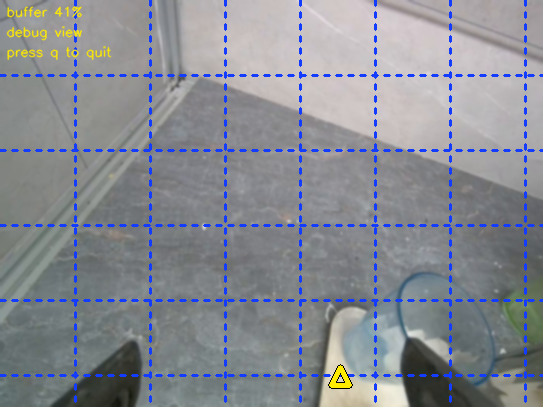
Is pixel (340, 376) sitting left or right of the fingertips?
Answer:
right
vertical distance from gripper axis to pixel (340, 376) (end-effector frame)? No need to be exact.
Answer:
down 21 centimetres
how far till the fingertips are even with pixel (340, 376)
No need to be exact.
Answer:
13 centimetres
